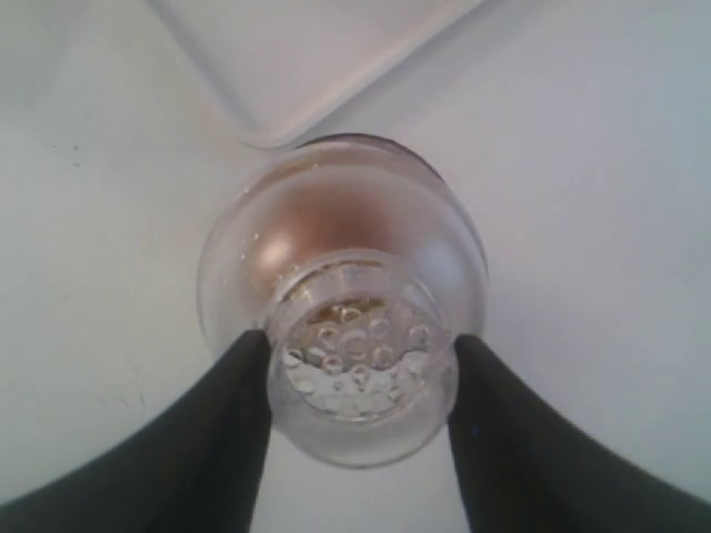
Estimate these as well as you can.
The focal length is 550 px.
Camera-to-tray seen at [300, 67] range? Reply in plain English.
Seen from the camera, the tray seen at [300, 67] lies at a depth of 34.3 cm.
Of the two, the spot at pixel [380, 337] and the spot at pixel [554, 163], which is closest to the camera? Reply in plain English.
Comparing the spot at pixel [380, 337] with the spot at pixel [554, 163], the nearer to the camera is the spot at pixel [380, 337].
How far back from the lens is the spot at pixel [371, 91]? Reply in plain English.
The camera sees the spot at pixel [371, 91] at a depth of 35.4 cm.
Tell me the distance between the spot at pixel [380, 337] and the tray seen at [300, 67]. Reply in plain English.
The tray seen at [300, 67] lies at a distance from the spot at pixel [380, 337] of about 27.3 cm.
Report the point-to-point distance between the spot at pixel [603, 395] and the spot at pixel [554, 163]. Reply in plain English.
The spot at pixel [554, 163] lies at a distance from the spot at pixel [603, 395] of about 16.6 cm.
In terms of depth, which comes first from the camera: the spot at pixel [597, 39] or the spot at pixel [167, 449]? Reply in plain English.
Of the spot at pixel [167, 449] and the spot at pixel [597, 39], the one nearer the lens is the spot at pixel [167, 449].
